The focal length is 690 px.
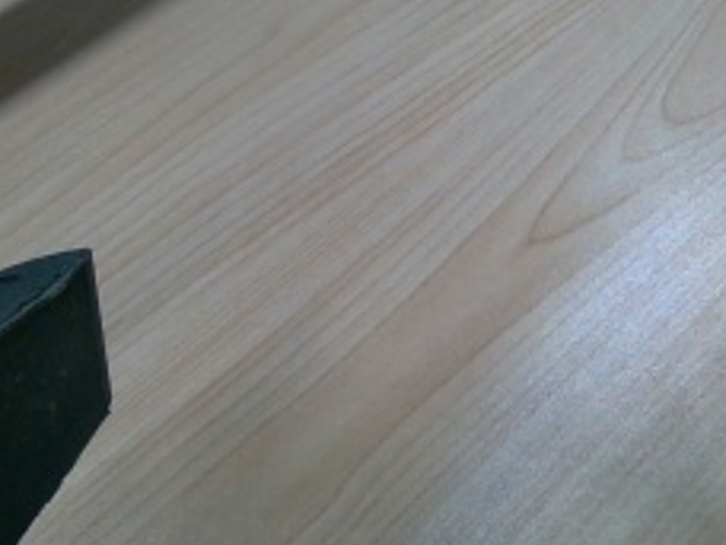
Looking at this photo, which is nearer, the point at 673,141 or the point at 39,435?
the point at 39,435

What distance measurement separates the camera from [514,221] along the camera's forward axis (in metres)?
0.156

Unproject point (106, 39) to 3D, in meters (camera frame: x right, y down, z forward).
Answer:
(-0.099, -0.090, 0.263)

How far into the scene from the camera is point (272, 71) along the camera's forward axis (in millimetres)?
220

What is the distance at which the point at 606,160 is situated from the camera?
16.0 centimetres

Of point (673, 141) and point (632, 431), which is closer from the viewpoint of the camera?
point (632, 431)

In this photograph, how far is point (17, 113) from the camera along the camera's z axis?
245mm

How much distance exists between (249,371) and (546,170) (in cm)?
8.2

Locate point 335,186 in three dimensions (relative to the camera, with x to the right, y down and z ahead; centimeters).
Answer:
(-0.7, -2.2, 17.8)

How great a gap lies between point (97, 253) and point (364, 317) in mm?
82

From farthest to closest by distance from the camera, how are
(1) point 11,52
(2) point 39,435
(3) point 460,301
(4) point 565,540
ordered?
1. (1) point 11,52
2. (3) point 460,301
3. (4) point 565,540
4. (2) point 39,435

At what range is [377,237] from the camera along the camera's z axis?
164 millimetres

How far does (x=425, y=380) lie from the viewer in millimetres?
137

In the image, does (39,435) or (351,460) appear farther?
(351,460)

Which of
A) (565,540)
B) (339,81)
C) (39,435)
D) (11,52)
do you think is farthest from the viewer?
(11,52)

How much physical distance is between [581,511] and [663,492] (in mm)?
14

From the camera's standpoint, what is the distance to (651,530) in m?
0.110

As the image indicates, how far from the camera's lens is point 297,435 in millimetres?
137

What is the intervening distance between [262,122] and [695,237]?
12.2cm

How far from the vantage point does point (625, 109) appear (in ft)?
0.553

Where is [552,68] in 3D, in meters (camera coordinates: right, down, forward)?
(0.052, -0.055, 0.185)

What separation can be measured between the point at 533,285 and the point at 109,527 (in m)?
0.096

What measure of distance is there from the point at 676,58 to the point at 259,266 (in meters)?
0.119
